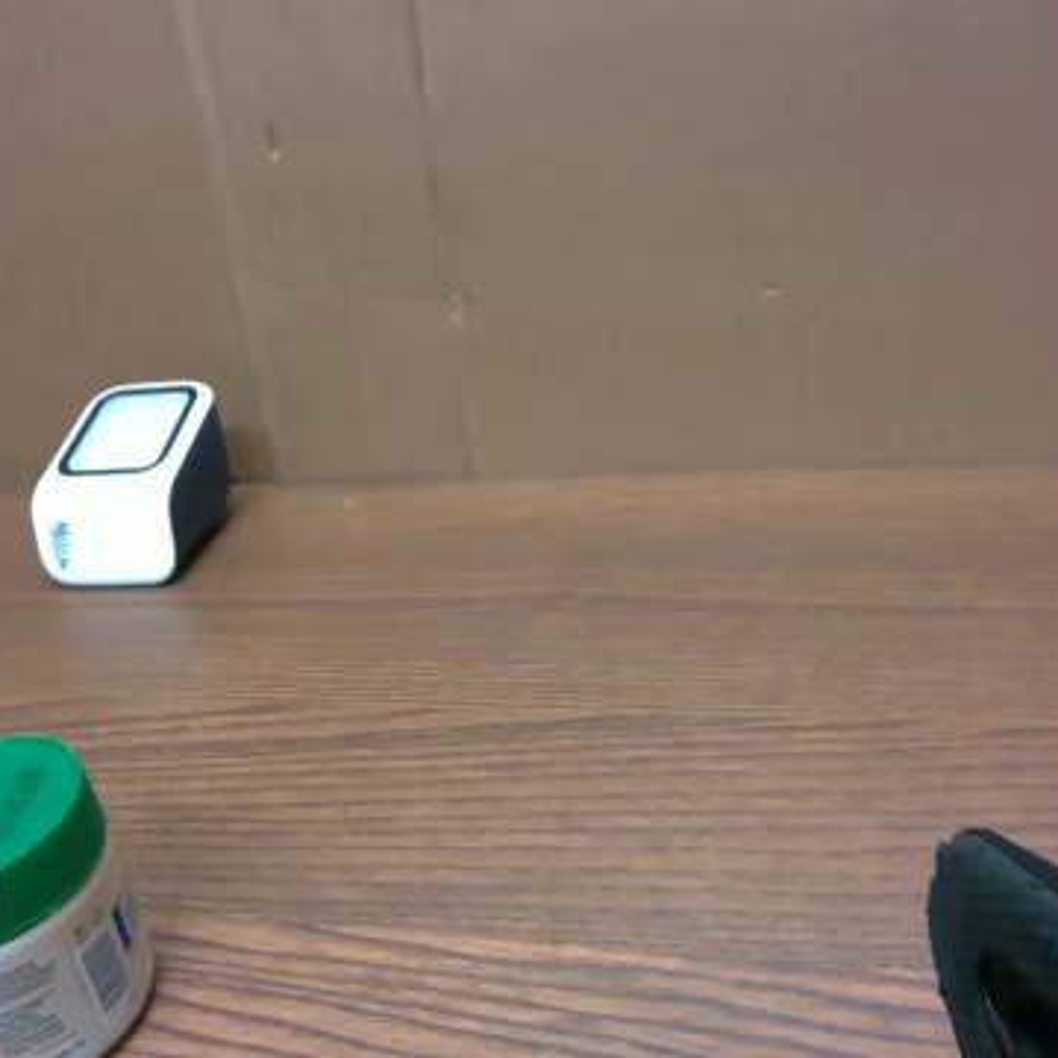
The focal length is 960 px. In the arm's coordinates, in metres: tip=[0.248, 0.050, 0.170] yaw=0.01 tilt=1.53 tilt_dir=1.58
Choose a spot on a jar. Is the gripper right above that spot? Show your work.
Jar: at (63, 971)
Where the gripper would land: below the image
Gap right in the image ≈ -0.132 m
Gap up in the image ≈ 0.109 m
Image right, in the arm's axes = (cos(yaw), sin(yaw)) = (cos(0.01), sin(0.01)) = (1.000, 0.010)
Image up, in the arm's axes = (-sin(yaw), cos(yaw)) = (-0.010, 1.000)
Move = gap right * image right + gap up * image up = -0.132 * (1.000, 0.010) + 0.109 * (-0.010, 1.000) = (-0.133, 0.108) m
Target = tip + move = (0.248, 0.050) + (-0.133, 0.108) = (0.115, 0.158) m
Distance to move = sqrt((-0.133)^2 + 0.108^2) = 0.171 m
Lined up (within 0.02 m)? 0.171 >= 0.02, so no
